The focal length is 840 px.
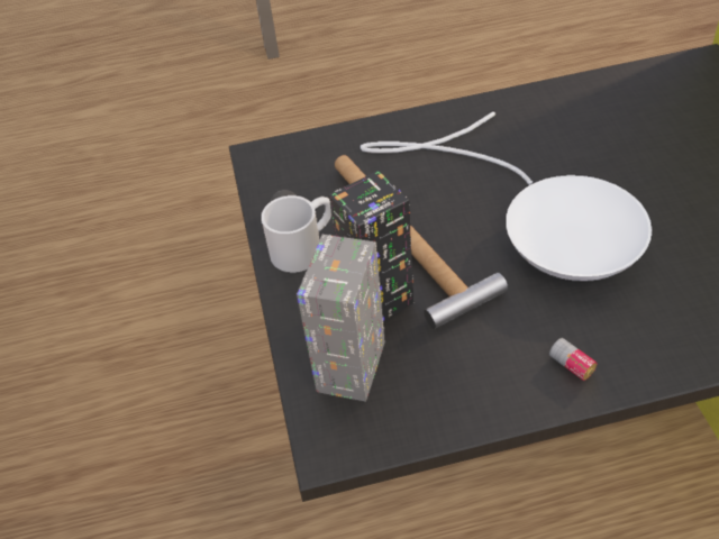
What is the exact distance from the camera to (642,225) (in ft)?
3.617

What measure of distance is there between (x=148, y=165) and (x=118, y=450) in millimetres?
942

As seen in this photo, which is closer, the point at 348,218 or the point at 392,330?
the point at 348,218

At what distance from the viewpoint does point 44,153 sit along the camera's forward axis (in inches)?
99.28

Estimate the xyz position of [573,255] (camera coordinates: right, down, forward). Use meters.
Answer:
(0.284, -0.019, 1.117)

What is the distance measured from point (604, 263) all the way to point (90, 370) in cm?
130.8

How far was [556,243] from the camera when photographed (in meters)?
1.134

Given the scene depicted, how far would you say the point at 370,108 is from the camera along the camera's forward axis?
254.7 centimetres

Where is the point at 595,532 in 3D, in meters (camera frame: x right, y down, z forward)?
(0.454, 0.506, 1.615)

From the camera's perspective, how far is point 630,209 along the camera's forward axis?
1.125 m

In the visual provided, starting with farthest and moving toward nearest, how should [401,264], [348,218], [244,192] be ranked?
1. [244,192]
2. [401,264]
3. [348,218]

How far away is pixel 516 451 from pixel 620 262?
2.495 feet

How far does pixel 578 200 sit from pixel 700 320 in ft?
0.773

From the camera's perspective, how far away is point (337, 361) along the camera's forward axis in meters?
0.945

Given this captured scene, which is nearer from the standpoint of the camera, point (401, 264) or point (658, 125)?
point (401, 264)

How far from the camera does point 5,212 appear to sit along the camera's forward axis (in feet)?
7.733

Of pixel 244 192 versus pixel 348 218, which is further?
pixel 244 192

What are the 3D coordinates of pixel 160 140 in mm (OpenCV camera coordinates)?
(-598, -386, 2519)

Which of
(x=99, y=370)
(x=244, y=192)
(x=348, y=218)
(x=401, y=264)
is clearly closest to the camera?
(x=348, y=218)

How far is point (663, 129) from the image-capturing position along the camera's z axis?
4.194 feet

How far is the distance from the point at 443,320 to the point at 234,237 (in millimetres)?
1264

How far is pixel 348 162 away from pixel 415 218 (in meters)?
0.139

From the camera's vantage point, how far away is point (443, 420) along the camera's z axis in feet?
3.180
